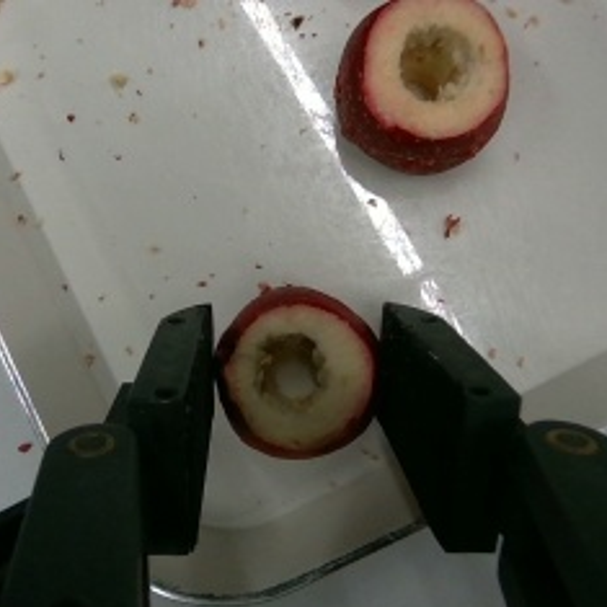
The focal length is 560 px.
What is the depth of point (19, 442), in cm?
12.5
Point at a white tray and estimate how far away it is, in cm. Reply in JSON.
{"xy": [145, 182], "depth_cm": 12.2}
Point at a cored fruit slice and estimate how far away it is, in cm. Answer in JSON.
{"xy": [422, 68], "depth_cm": 10.0}
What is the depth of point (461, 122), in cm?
9.3
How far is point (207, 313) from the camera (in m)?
0.09
